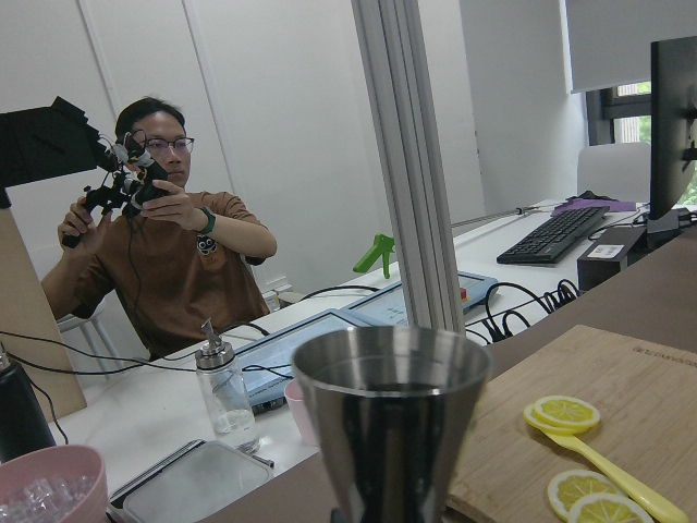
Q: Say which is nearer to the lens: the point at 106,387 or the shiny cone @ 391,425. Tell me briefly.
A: the shiny cone @ 391,425
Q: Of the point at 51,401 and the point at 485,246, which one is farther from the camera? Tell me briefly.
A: Farther: the point at 485,246
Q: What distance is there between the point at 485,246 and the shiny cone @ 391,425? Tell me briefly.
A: It's about 138.2 cm.
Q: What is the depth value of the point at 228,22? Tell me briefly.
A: Maybe 235.7 cm.
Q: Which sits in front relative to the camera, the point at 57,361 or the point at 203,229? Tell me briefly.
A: The closer one is the point at 57,361.
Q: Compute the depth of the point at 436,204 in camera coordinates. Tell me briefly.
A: The camera is 54.7 cm from the point at 436,204.
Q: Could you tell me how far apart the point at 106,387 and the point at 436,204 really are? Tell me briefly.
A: Best guess: 82.3 cm.
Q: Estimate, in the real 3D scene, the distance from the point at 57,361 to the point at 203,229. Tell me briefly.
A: Straight line: 43.2 cm.
